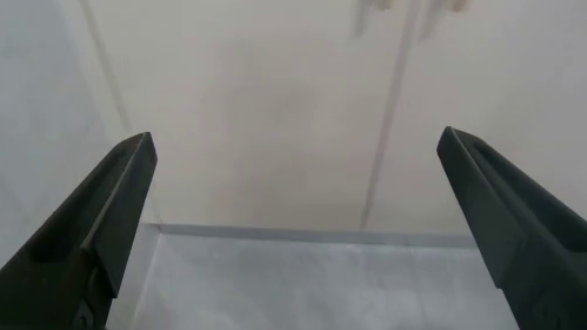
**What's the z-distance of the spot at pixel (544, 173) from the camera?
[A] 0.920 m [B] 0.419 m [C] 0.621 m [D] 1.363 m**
C

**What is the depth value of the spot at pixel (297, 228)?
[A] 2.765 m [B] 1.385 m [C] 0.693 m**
C

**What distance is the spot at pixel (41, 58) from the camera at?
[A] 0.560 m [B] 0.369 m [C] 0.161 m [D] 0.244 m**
B

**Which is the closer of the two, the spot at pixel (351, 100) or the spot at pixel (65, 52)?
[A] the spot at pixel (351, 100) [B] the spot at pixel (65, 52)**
B

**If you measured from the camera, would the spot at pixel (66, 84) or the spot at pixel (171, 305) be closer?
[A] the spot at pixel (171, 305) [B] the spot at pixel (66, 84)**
B

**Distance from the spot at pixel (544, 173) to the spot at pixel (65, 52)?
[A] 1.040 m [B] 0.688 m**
B

